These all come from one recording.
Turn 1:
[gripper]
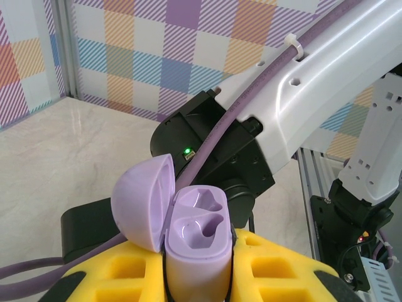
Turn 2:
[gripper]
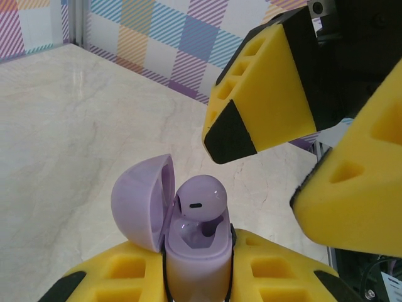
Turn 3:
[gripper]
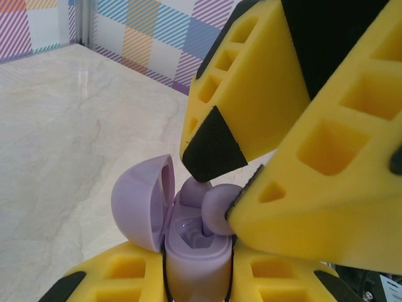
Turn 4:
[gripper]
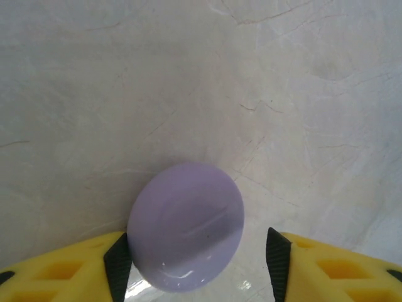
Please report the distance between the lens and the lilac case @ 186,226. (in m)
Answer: 0.083 meters
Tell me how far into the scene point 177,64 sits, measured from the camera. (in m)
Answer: 0.097 meters
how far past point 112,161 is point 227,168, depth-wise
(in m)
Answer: 0.030 meters
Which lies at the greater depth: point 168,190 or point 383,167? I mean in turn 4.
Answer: Point 383,167
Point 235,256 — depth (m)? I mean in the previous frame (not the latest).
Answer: 0.073 meters
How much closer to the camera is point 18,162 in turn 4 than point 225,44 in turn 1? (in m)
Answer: 0.566 meters
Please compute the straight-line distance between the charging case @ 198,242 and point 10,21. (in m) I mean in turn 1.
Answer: 0.727 meters
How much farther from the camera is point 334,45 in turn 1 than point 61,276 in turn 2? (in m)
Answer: 0.089 meters
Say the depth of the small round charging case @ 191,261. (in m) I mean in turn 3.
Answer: 0.064 meters
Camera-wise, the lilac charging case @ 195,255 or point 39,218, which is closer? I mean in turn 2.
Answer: The lilac charging case @ 195,255
